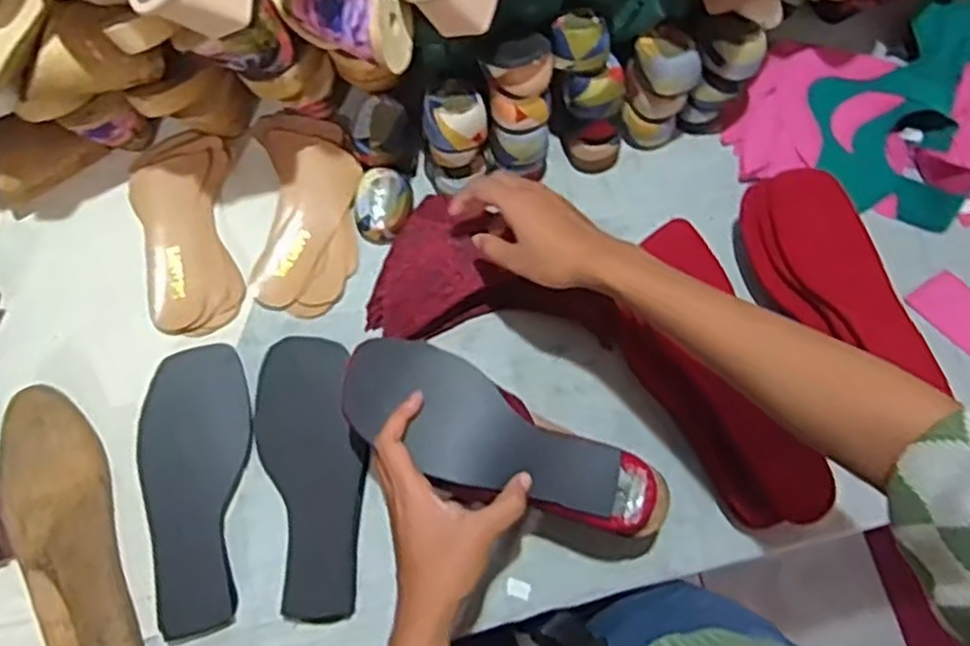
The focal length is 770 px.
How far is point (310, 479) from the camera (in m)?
0.612
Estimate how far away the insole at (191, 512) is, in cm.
61.0
